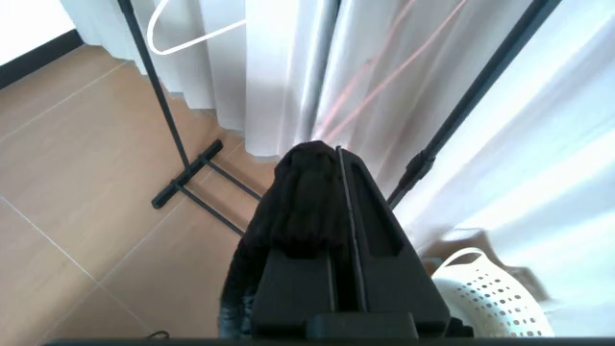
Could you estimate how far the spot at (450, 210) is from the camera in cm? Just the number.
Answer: 97.6
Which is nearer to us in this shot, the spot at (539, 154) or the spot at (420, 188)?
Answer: spot at (539, 154)
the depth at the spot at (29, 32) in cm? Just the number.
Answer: 143.6
